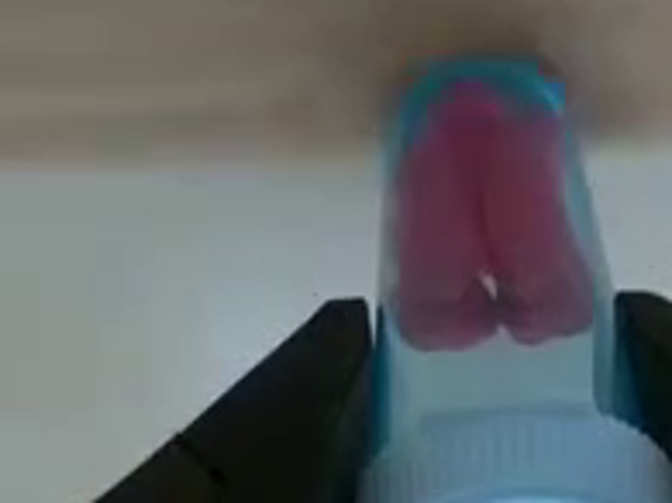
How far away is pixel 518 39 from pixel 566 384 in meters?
0.046

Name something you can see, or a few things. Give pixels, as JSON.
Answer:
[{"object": "small clear bottle", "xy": [484, 215]}]

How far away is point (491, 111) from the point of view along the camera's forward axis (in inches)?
4.67

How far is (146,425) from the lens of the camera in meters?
0.161

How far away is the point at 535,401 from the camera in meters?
0.089

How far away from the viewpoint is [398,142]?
0.411 ft

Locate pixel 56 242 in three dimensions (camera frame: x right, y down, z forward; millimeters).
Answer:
(-34, -1, 138)

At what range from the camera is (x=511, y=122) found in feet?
0.385

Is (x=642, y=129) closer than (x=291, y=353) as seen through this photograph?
No

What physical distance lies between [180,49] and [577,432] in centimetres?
6.4

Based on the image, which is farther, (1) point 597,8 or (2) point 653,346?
(1) point 597,8

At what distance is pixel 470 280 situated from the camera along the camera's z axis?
0.334 ft

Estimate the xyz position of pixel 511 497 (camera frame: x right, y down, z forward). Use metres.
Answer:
(0.012, 0.017, 0.077)

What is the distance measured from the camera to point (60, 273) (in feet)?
0.465

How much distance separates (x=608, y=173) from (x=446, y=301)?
1.80 inches

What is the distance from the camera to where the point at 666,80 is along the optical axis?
12.8 cm
